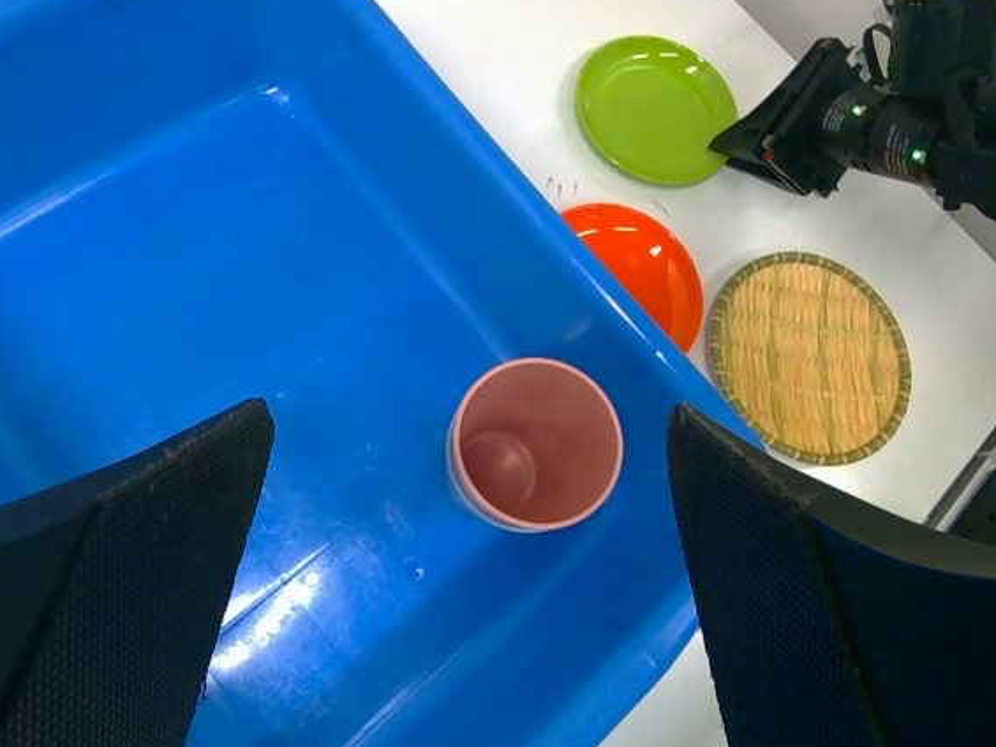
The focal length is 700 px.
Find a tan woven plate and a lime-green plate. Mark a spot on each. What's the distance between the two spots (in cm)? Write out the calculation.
Tan woven plate: pixel (811, 360), depth: about 57.0 cm
Lime-green plate: pixel (654, 101), depth: about 62.1 cm
Offset across the image: about 25.9 cm
Depth offset = 62.1 - 57.0 = 5.1 cm
Total distance = sqrt(offset across the image^2 + depth offset^2) = sqrt(25.9^2 + 5.1^2) = 26.4 cm
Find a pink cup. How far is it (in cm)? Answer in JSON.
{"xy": [536, 444], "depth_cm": 45.9}
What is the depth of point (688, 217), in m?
0.597
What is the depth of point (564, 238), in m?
0.405
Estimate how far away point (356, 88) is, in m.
0.473
